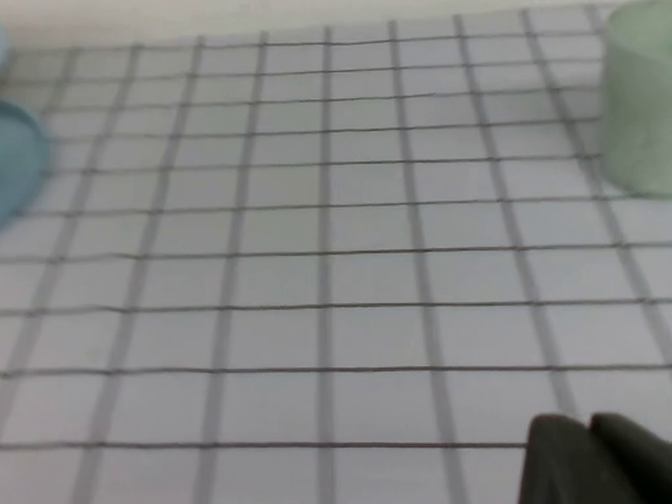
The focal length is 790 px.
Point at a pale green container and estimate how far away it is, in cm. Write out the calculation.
Position in the image: (646, 96)
Opposite edges: (643, 0), (643, 194)
Size in the image = 194 - 0 = 194 px
Physical size: about 9.5 cm
Distance from the camera = focal length * physical size / size in the image = 790 * 9.5 / 194 = 38.7 cm
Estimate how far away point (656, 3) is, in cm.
39.0
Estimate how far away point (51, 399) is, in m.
0.33
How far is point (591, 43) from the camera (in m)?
0.52
